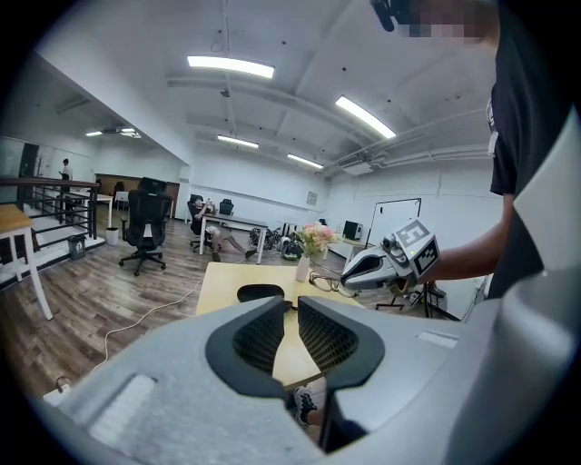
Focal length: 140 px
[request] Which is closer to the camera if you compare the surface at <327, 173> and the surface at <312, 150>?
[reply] The surface at <312, 150>.
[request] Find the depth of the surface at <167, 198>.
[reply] About 130 cm.
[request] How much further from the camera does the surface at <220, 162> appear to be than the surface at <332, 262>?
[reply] About 77 cm.
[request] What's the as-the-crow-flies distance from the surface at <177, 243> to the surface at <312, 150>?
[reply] About 483 cm.
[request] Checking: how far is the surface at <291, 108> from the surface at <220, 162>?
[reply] About 357 cm.
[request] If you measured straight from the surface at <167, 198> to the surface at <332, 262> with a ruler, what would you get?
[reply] About 400 cm.
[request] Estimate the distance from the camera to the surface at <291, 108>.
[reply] About 243 cm.
